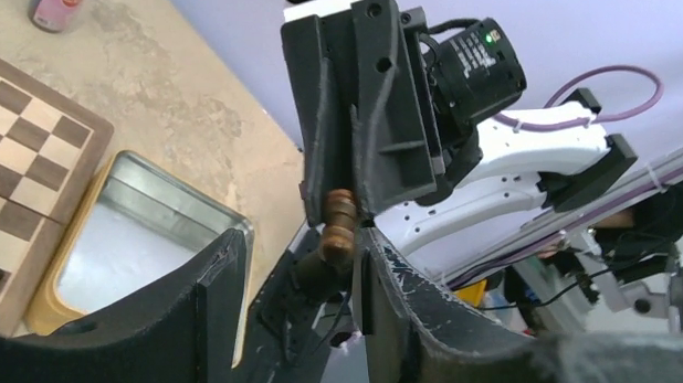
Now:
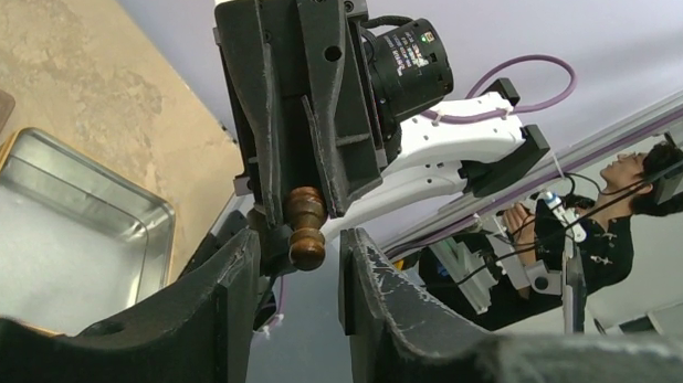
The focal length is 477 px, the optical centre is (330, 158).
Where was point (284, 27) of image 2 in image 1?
[344, 41]
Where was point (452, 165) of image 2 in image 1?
[530, 178]
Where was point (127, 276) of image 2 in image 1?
hidden
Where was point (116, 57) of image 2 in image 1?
[200, 87]
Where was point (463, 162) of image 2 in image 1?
[542, 175]
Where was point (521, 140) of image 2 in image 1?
[605, 150]
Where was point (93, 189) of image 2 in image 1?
[179, 206]
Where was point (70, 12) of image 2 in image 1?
[159, 48]
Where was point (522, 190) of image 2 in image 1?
[613, 204]
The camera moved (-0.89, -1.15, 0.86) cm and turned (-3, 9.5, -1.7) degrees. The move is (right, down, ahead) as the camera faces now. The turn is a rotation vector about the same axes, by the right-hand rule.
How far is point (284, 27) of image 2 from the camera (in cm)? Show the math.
Same point in image 1: (344, 41)
Lens distortion: small
With the camera's turn undone = (344, 41) rotated by (3, -9.5, 1.7) degrees = (268, 12)
Shift in x = 268 - 284 = -16 px
Pixels from centre = 268 - 330 = -62 px
Depth = (focal length * move right - pixels from centre * move ahead) / shift = (477 * (-0.89) - (-62) * 0.86) / (-16) = (-424.53 - (-53.32)) / (-16) = -371.21 / (-16) = 23.2 cm
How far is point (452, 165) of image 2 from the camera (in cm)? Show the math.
Same point in image 1: (530, 178)
Lens distortion: small
With the camera's turn undone = (530, 178) rotated by (3, -9.5, 1.7) degrees = (442, 157)
Shift in x = 442 - 452 = -10 px
Pixels from centre = 442 - 330 = 112 px
Depth = (focal length * move right - pixels from centre * move ahead) / shift = (477 * (-0.89) - 112 * 0.86) / (-10) = (-424.53 - 96.32) / (-10) = -520.85 / (-10) = 52.1 cm
